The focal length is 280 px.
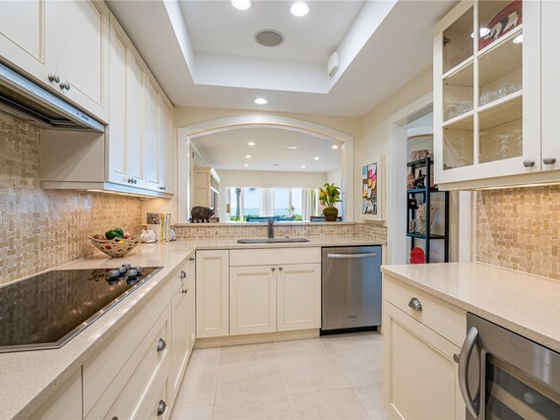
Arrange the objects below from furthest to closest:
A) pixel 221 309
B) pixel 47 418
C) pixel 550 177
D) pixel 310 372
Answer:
pixel 221 309 → pixel 310 372 → pixel 550 177 → pixel 47 418

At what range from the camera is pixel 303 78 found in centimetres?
259

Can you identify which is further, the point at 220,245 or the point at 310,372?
the point at 220,245

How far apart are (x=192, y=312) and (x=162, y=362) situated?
94 cm

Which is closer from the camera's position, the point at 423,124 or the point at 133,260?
the point at 133,260

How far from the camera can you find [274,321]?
2.61 meters

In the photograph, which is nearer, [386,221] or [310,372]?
[310,372]

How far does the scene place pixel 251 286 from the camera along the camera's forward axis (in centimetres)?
258

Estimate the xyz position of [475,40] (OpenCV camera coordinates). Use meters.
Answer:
(0.96, -0.83, 1.33)

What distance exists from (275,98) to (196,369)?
2474 millimetres

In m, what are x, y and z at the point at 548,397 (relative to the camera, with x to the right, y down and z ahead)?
(0.73, 0.51, 0.73)

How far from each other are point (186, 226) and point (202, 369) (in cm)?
138

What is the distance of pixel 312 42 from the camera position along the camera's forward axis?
7.46 ft

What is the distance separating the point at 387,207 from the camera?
105 inches

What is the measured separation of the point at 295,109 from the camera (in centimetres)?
305

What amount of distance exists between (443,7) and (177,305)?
2.31 meters

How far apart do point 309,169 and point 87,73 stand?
833cm

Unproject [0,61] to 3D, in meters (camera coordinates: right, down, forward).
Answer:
(-0.83, -0.45, 0.88)

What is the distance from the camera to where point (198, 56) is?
8.09 ft

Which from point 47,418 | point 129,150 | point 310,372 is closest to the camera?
point 47,418

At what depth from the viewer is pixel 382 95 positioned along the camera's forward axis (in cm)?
262

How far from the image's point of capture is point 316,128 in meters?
3.21

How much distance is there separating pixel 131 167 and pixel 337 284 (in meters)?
1.97
